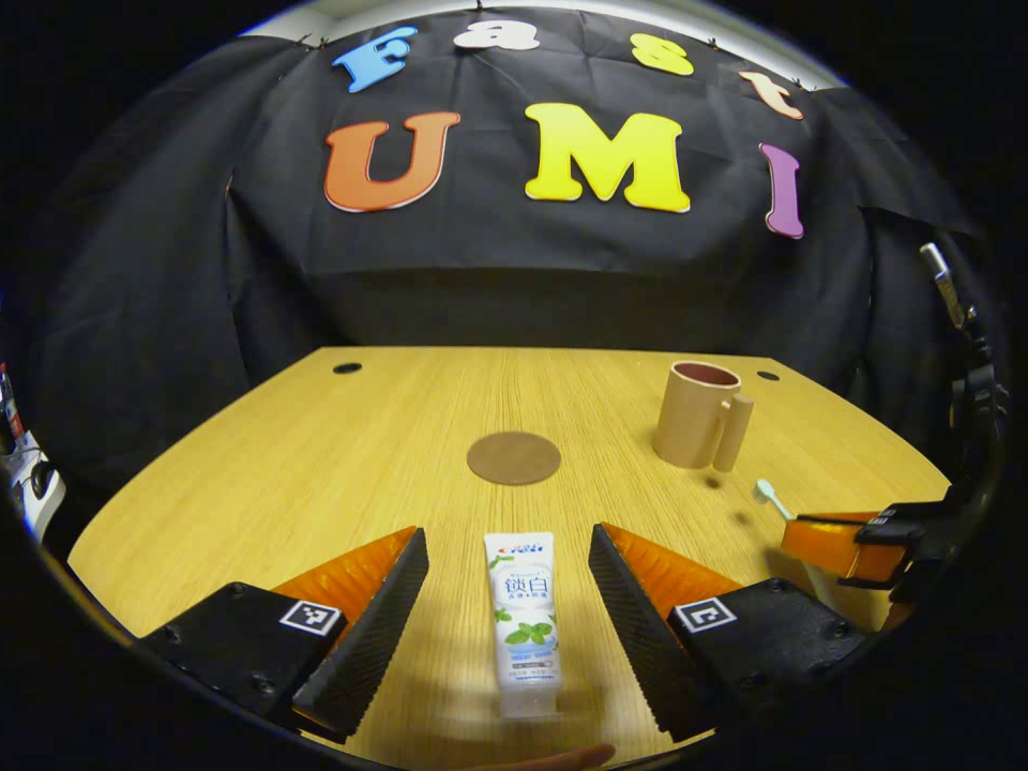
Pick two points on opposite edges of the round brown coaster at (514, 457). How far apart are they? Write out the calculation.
Physical size ≈ 9.0 cm
Edges: (467, 458), (561, 458)
Size in the image = 561 − 467 = 94 px
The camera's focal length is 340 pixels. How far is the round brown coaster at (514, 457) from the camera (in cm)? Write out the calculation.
Distance = focal length × physical size ÷ size in the image = 340 × 9.0 ÷ 94 = 32.6 cm
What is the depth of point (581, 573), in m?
0.19
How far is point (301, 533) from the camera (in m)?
0.20
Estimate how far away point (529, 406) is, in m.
0.44
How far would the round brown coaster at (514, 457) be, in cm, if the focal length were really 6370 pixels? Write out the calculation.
Distance = focal length × physical size ÷ size in the image = 6370 × 9.0 ÷ 94 = 609.9 cm
